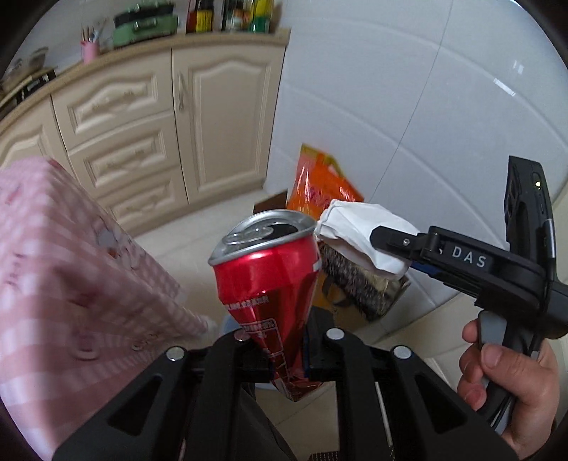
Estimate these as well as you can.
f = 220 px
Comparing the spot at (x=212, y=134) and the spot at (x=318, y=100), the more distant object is the spot at (x=212, y=134).
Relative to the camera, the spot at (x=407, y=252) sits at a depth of 6 inches.
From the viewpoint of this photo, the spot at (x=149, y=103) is 19 inches away.
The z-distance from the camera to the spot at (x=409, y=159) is 18 inches.
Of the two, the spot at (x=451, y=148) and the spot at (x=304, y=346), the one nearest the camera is the spot at (x=304, y=346).
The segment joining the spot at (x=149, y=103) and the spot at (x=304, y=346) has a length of 30 inches.
